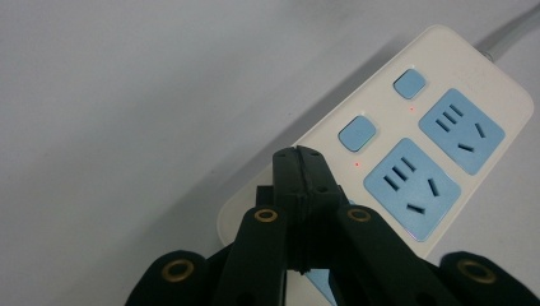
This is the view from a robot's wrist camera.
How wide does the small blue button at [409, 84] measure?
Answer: 1.1 centimeters
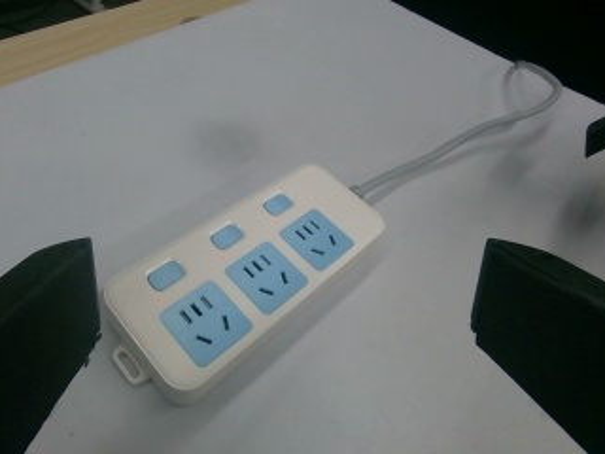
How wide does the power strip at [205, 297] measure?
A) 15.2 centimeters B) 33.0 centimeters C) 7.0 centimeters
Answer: C)
